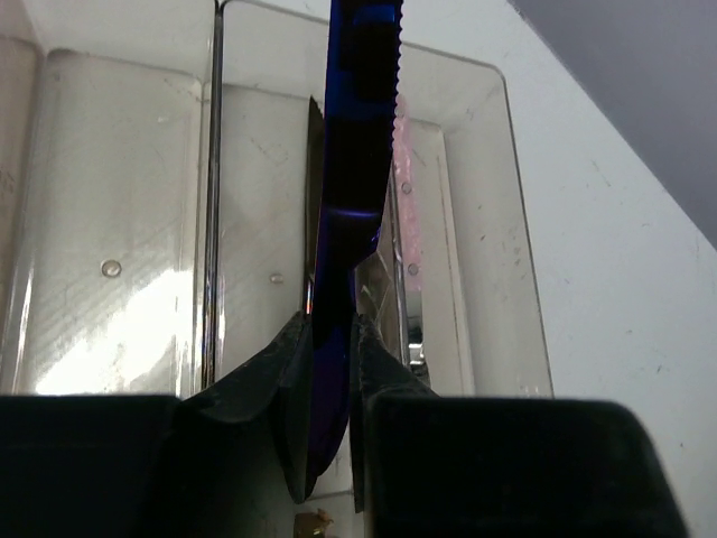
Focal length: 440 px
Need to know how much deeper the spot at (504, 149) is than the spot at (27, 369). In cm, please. 8.5
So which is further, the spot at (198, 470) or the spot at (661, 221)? spot at (661, 221)
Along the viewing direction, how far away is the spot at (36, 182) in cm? 19.7
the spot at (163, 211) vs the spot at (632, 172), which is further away spot at (632, 172)
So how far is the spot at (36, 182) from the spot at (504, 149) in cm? 24.7
